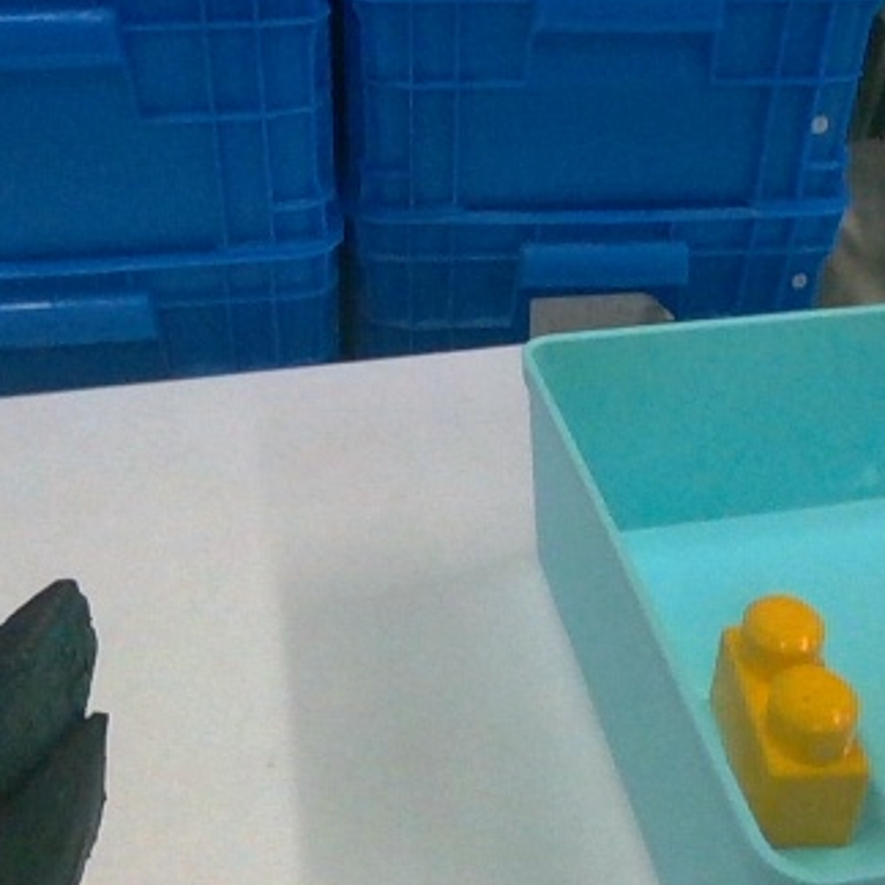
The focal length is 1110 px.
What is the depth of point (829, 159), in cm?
68.2
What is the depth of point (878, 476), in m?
0.499
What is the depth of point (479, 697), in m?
0.409
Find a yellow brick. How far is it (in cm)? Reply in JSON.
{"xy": [793, 725], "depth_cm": 32.7}
